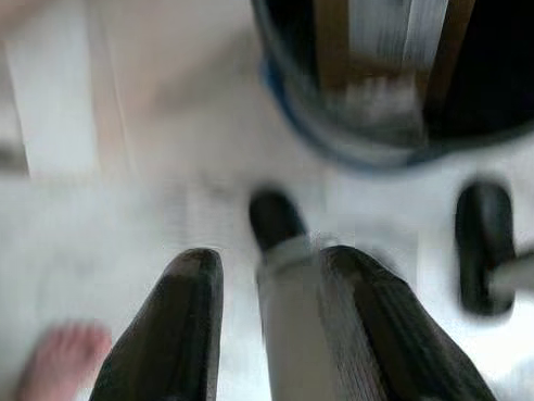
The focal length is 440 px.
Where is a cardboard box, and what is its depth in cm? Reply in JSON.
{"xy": [389, 25], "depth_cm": 43.9}
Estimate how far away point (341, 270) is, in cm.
8.5
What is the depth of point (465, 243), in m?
0.596
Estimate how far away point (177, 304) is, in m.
0.072
